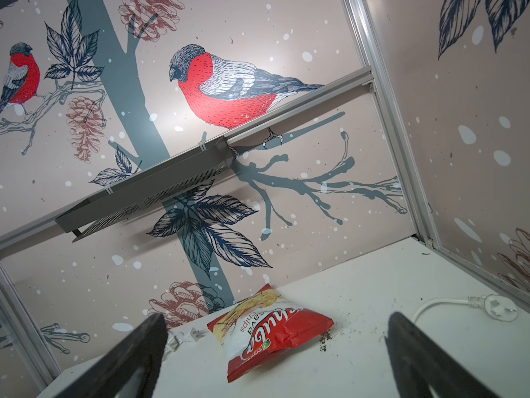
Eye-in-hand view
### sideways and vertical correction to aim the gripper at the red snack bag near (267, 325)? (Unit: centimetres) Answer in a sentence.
In its own frame, the gripper should go toward the red snack bag near (267, 325) by 1.3 cm left and 29.0 cm down.

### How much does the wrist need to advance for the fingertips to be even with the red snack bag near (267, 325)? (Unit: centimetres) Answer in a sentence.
The red snack bag near (267, 325) lies ahead of the gripper tips, along the gripper axis, by 20.0 cm.

